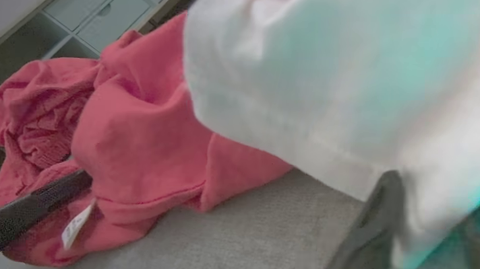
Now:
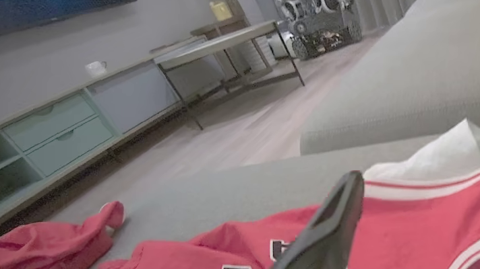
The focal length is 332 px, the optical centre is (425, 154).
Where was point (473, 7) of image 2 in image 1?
out of view
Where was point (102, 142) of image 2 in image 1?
[142, 13]
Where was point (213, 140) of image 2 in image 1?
out of view
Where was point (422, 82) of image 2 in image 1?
out of view
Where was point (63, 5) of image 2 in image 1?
out of view
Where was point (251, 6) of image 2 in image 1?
out of view
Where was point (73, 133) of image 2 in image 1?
[111, 6]
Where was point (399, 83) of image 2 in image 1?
out of view
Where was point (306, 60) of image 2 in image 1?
out of view
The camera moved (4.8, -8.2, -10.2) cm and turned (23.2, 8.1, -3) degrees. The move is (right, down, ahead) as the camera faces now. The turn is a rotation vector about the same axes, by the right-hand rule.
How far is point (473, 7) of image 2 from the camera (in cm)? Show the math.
In image 1: out of view, so can't triangulate
Estimated depth ≈ 117.8 cm
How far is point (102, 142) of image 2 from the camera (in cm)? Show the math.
In image 1: (142, 13)
Lens distortion: too large to triangulate
Estimated depth ≈ 186.0 cm
